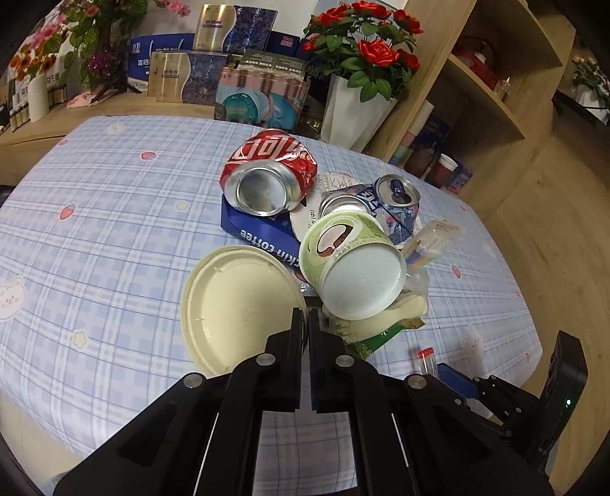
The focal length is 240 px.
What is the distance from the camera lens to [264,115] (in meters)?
0.45

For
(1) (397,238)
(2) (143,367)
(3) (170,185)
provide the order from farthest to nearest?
(3) (170,185), (1) (397,238), (2) (143,367)

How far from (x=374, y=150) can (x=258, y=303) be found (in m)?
0.58

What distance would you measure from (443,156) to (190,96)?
783 millimetres

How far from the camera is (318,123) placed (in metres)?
0.64

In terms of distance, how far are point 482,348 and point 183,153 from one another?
1.875 ft

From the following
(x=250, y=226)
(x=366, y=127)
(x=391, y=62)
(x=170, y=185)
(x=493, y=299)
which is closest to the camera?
(x=250, y=226)

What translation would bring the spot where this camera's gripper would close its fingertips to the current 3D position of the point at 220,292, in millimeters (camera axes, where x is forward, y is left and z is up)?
(13, 53, 10)

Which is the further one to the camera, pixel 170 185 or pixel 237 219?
pixel 170 185

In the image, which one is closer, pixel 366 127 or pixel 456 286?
pixel 456 286

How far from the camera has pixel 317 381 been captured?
0.235 feet

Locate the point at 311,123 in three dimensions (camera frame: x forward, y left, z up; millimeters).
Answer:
(623, -24, 387)

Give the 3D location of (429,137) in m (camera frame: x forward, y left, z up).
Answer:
(0.741, -0.491, 0.451)

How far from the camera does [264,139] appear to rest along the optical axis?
22.9 centimetres

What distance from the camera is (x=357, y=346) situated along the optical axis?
0.19m

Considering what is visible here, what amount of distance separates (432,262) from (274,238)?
0.920 ft

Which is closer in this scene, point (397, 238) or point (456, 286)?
point (397, 238)

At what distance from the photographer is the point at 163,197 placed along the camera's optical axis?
251 mm

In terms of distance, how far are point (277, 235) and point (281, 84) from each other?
1.268ft

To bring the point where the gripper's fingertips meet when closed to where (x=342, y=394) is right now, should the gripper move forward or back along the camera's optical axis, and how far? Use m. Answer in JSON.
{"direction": "back", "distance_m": 0.066}

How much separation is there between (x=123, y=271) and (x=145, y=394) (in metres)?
0.12

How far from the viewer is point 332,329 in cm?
18.8

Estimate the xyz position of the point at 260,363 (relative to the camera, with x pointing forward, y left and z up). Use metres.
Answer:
(0.074, 0.015, -0.038)

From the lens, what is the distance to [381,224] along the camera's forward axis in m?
0.24

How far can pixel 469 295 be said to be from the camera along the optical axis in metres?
0.33

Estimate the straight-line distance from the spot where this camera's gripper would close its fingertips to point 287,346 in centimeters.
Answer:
4.3

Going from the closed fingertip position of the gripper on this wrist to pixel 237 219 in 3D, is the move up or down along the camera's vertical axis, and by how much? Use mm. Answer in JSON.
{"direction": "up", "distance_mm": 67}
